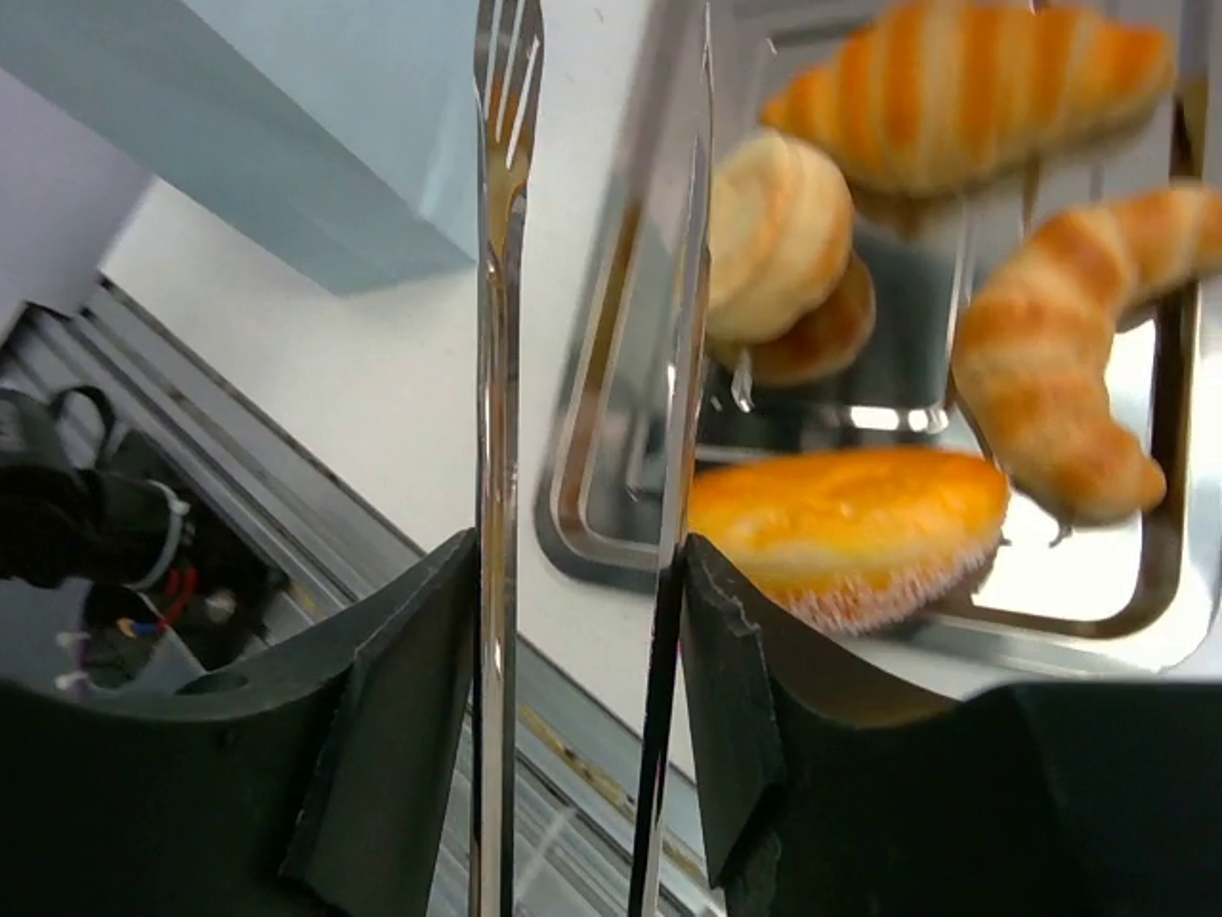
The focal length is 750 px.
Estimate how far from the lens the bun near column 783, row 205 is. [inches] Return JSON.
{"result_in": 10.9}

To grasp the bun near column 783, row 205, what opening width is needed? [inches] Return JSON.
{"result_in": 2.2}

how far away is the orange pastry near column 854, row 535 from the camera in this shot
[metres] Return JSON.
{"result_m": 0.240}

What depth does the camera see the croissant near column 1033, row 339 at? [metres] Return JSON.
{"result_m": 0.248}

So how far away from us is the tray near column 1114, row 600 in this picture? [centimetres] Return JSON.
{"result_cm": 25.4}

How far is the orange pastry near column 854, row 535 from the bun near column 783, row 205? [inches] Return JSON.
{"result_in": 4.9}

